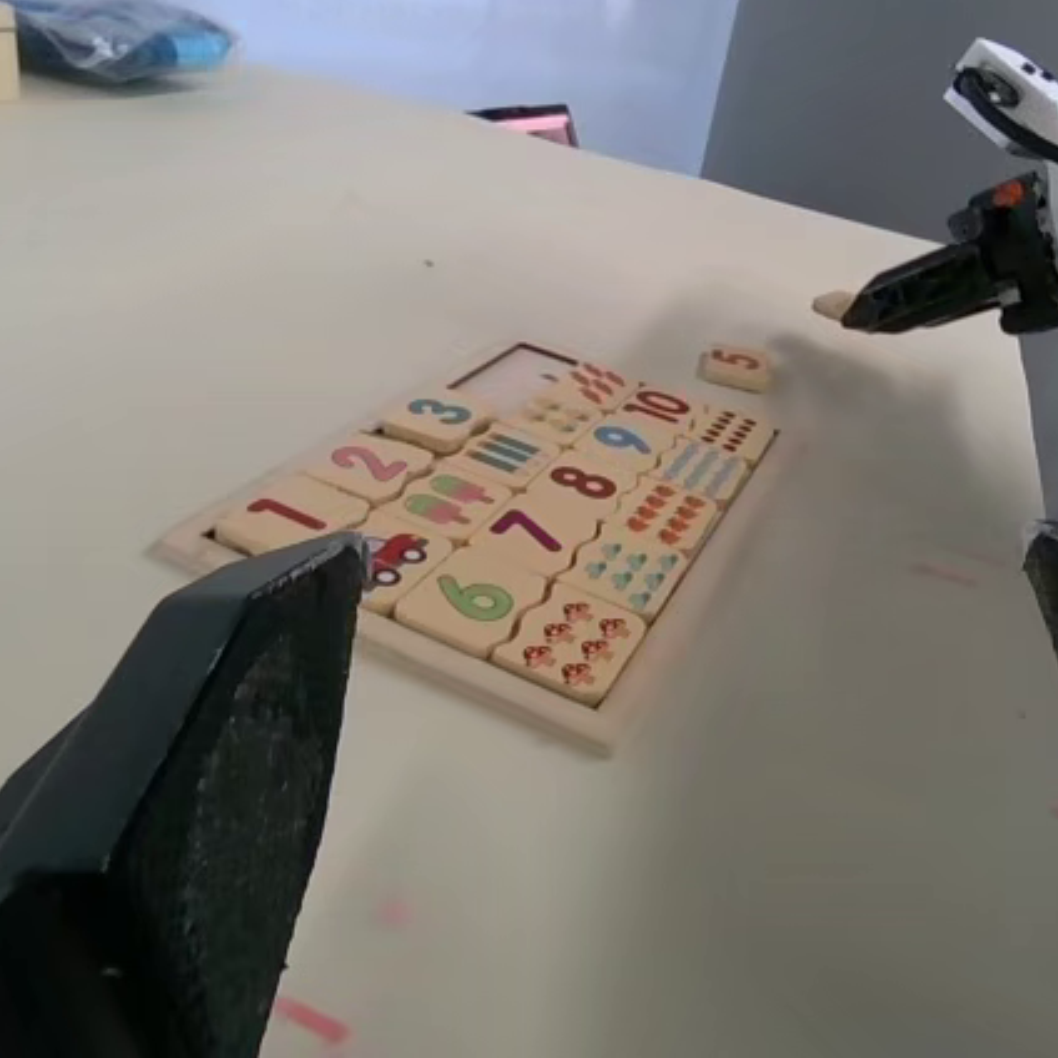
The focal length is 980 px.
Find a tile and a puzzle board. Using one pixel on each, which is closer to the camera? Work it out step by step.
Tile: at (470, 602), depth ≈ 24.6 cm
Puzzle board: at (552, 507), depth ≈ 29.2 cm
Depths: 24.6 < 29.2
Closer: tile
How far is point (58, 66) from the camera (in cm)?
67.0
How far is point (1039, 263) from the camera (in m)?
0.397
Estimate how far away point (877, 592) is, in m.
0.292
